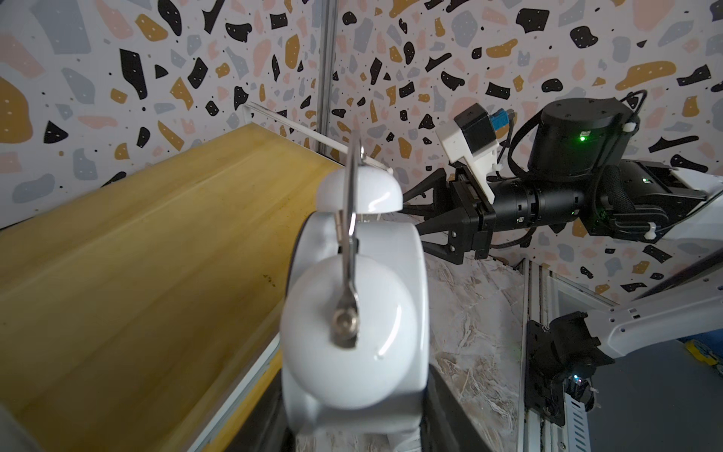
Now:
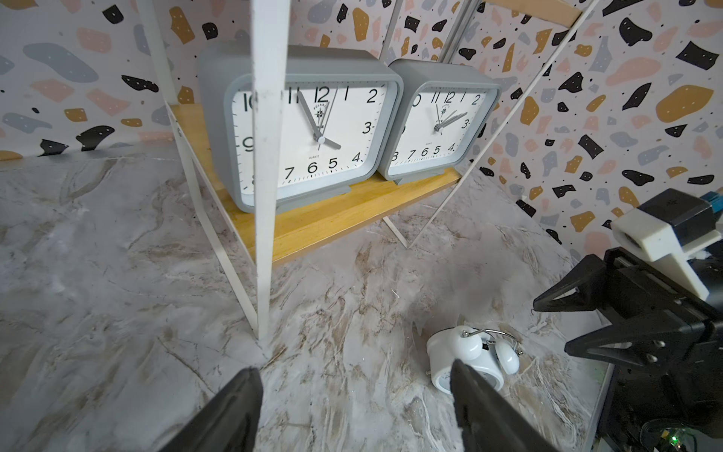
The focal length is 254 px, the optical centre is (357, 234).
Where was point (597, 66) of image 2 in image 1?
[438, 107]
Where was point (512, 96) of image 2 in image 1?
[387, 139]
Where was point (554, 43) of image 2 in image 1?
[401, 96]
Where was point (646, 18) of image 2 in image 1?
[455, 70]
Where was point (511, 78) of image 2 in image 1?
[381, 126]
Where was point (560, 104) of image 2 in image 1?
[424, 139]
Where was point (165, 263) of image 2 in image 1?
out of view
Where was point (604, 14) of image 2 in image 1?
[427, 70]
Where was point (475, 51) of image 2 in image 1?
[344, 110]
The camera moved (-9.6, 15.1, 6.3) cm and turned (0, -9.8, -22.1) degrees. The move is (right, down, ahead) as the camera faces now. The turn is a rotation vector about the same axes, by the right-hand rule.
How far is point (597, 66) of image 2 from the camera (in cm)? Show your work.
Match in image 1: (438, 107)
Lens distortion: small, but non-square pixels can throw off triangulation
Estimated depth ≈ 53.8 cm
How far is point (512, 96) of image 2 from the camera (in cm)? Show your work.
Match in image 1: (387, 139)
Lens distortion: small, but non-square pixels can throw off triangulation
Estimated depth ≈ 66.3 cm
